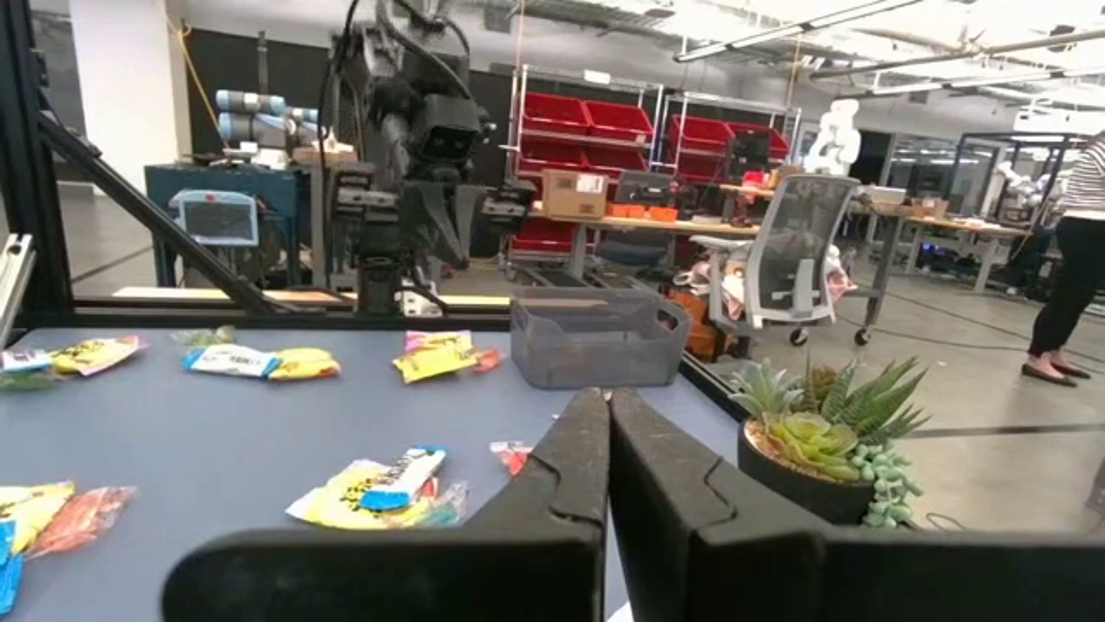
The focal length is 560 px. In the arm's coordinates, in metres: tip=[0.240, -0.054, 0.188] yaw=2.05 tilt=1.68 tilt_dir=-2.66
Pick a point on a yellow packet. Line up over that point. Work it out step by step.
Yellow packet: pixel (31, 503)
Going straight down, the gripper lands: below the picture
Gap right in the picture ~ -0.319 m
Gap up in the picture ~ 0.200 m
Picture right, in the arm's axes = (cos(yaw), sin(yaw)) = (cos(2.05), sin(2.05)) = (-0.461, 0.887)
Picture up, in the arm's axes = (-sin(yaw), cos(yaw)) = (-0.887, -0.461)
Move = gap right * picture right + gap up * picture up = -0.319 * (-0.461, 0.887) + 0.200 * (-0.887, -0.461) = (-0.030, -0.375) m
New position = tip + move = (0.240, -0.054) + (-0.030, -0.375) = (0.210, -0.429) m
Length of the move = sqrt((-0.030)**2 + (-0.375)**2) = 0.376 m
Lined up before moving (within 0.02 m)? 0.376 >= 0.02, so no
